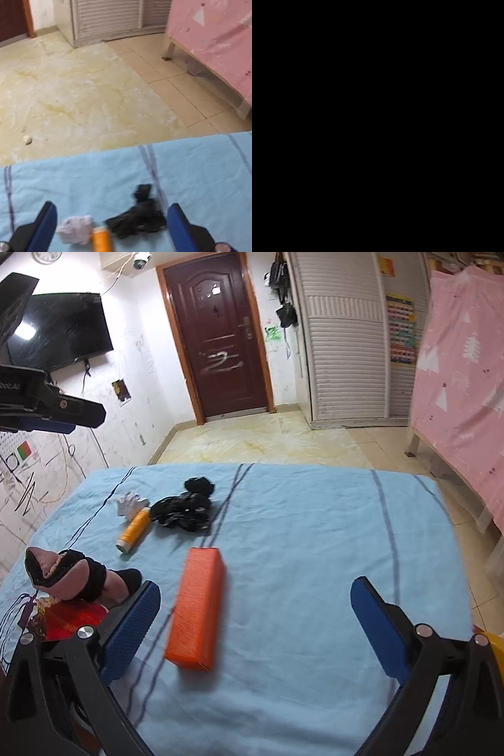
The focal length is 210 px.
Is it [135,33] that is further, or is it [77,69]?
[135,33]

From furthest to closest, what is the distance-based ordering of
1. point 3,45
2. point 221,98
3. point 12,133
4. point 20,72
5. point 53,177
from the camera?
1. point 3,45
2. point 20,72
3. point 221,98
4. point 12,133
5. point 53,177

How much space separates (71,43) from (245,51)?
159.8cm

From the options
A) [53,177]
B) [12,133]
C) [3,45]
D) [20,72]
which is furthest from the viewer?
[3,45]

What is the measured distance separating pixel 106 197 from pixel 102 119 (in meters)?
1.139

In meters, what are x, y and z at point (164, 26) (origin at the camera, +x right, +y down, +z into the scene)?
(0.479, -1.235, 2.366)

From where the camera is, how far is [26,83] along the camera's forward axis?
1615mm

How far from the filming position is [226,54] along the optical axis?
132.3 cm

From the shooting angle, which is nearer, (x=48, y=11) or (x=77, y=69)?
(x=77, y=69)

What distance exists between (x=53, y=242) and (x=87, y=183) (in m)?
0.091

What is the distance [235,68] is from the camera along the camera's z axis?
1297 mm

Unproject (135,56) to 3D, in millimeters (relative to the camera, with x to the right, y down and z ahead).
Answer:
(92, -668, 1947)

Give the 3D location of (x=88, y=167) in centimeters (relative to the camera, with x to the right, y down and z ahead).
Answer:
(-5.1, 5.7, 28.5)

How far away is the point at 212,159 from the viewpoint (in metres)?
0.312

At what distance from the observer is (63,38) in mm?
2162

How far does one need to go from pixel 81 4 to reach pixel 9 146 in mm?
1397

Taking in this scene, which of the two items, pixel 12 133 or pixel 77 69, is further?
pixel 77 69

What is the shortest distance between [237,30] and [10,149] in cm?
168.5

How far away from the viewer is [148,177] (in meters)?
0.283

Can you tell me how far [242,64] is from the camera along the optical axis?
123.9cm

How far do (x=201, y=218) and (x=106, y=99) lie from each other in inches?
52.03

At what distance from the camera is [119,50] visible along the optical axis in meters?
2.007

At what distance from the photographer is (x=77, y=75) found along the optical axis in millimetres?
1691
